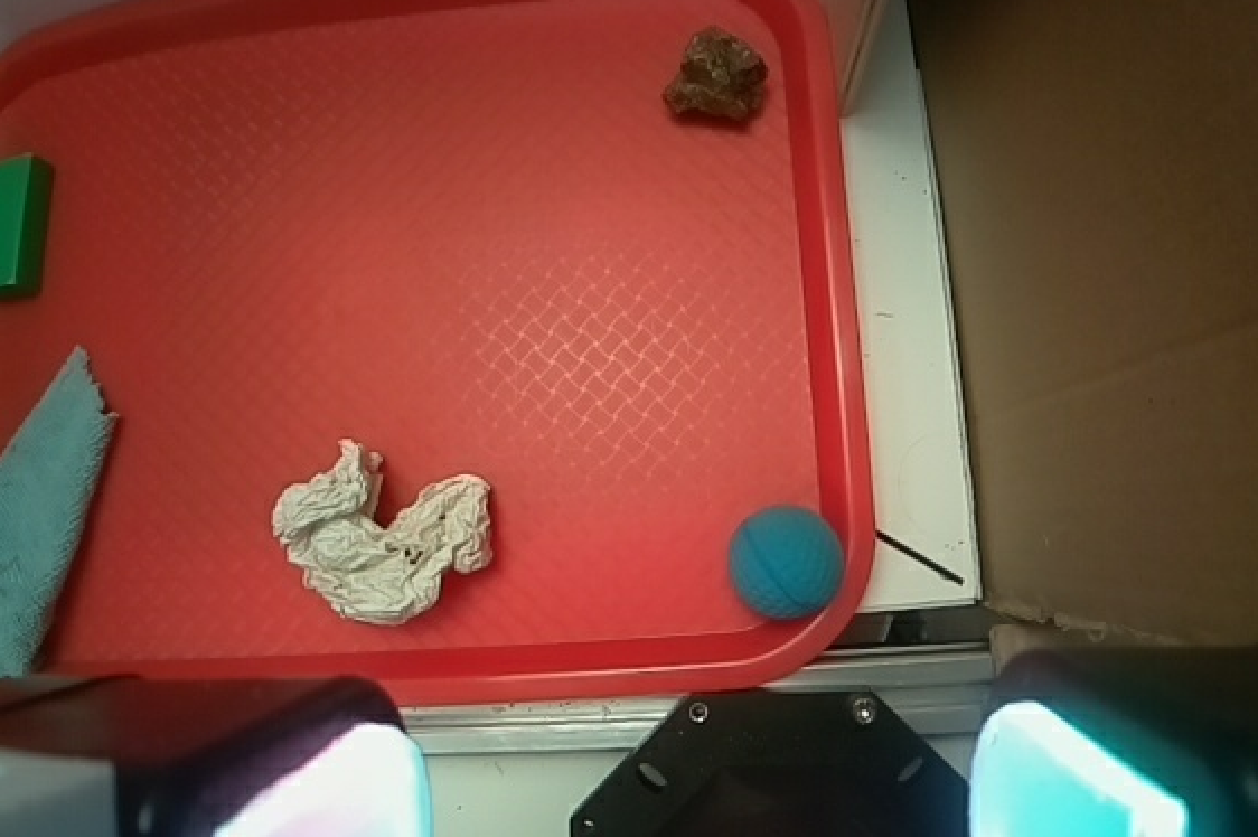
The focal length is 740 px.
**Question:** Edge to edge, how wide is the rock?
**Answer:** around 37 mm

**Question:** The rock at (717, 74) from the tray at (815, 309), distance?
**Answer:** around 102 mm

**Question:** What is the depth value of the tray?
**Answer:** around 291 mm

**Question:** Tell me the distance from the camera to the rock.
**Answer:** around 290 mm

